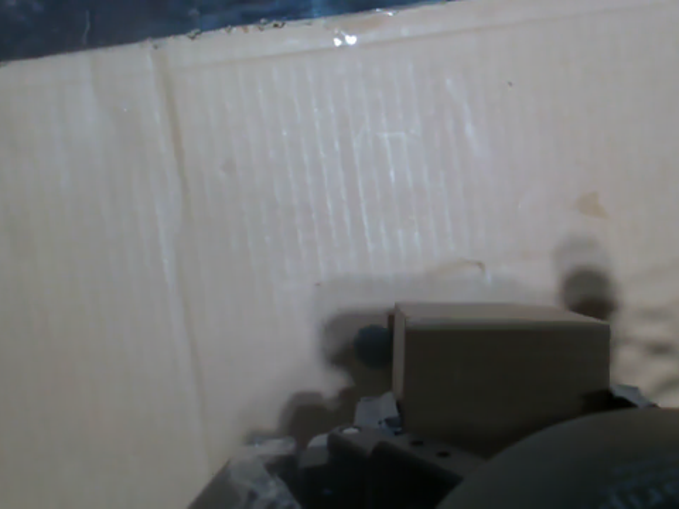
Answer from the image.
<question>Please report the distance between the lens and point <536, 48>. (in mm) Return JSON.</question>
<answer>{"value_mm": 301}</answer>
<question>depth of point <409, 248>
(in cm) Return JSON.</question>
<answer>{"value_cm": 30.6}</answer>
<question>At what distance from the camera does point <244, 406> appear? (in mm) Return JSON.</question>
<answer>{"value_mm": 309}</answer>
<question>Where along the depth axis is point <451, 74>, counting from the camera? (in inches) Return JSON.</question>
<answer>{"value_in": 11.9}</answer>
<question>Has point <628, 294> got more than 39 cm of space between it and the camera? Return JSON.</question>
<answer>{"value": false}</answer>
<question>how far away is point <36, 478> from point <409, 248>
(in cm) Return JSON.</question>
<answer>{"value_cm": 20.6}</answer>
